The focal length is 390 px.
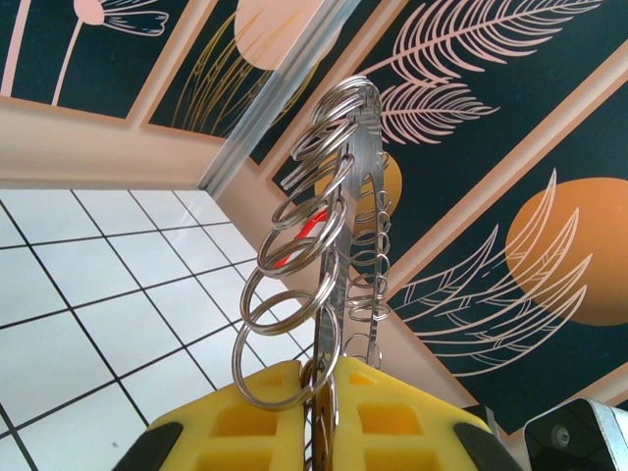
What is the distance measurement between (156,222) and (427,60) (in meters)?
0.543

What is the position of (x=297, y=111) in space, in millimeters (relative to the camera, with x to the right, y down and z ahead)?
(-29, -258, 793)

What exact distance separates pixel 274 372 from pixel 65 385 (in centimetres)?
39.4

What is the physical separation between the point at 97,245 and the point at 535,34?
72.2cm

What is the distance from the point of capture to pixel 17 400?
34.3 centimetres

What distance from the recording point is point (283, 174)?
0.822 m

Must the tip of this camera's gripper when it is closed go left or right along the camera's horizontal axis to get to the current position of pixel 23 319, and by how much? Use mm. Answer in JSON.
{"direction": "left", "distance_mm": 300}

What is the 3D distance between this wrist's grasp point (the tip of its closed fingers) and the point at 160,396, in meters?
0.407

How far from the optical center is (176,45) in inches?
22.22

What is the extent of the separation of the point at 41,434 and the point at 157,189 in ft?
1.560

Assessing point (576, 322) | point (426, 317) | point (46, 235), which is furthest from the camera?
point (426, 317)

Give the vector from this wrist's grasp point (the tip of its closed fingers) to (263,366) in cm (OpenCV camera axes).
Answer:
(-7.3, 15.6, 48.0)

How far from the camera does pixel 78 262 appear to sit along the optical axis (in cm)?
49.1

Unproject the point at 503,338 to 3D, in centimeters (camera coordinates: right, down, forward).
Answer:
(32.9, 17.2, 66.2)

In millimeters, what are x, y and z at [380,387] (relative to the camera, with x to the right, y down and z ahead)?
(13, 29, 76)

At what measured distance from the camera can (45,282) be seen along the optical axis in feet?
1.452

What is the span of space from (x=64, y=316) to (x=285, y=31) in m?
0.584

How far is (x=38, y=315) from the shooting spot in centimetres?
41.0

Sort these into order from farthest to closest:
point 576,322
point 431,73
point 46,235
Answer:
1. point 431,73
2. point 576,322
3. point 46,235

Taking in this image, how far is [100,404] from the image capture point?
1.266ft

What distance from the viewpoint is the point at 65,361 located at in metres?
0.394

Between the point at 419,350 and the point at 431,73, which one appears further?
the point at 419,350

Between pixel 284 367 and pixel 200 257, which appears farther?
pixel 200 257

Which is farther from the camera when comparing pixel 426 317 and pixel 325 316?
pixel 426 317

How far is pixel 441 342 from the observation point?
2.326ft

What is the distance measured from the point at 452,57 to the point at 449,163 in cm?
17.7

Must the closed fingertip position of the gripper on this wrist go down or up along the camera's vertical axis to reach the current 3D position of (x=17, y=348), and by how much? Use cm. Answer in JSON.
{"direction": "down", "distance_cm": 7.4}
